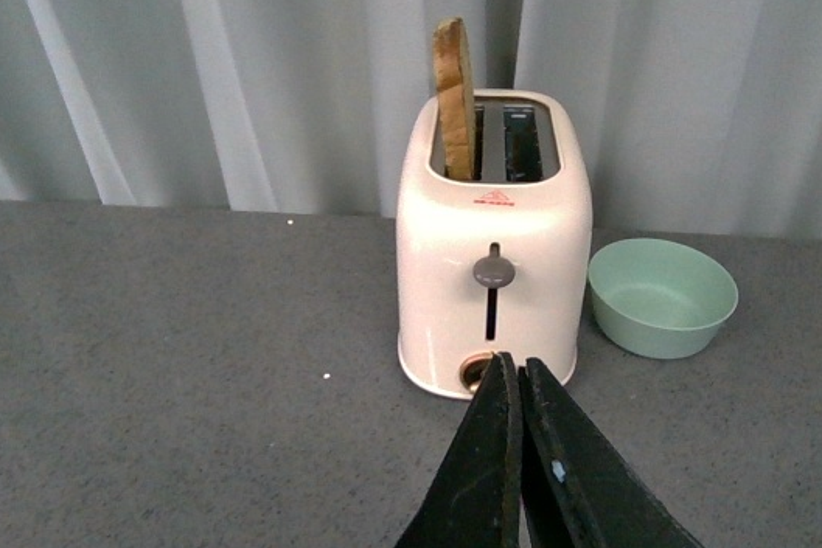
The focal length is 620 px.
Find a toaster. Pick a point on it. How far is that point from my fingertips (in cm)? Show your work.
Where the fingertips would meet: pixel (510, 378), depth ≈ 10.2 cm
Toaster: pixel (493, 246), depth ≈ 36.6 cm
Forward = object depth - fingertip depth = 36.6 - 10.2 = 26.4 cm
Right of the fingertips ≈ 1.3 cm
Down from the fingertips ≈ -2.3 cm
Straight-line distance = √(forward² + right² + down²) = √(26.4² + 1.3² + (-2.3)²) = 26.5 cm
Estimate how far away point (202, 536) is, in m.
0.368
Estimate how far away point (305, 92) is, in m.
0.611
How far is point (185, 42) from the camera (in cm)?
59.0
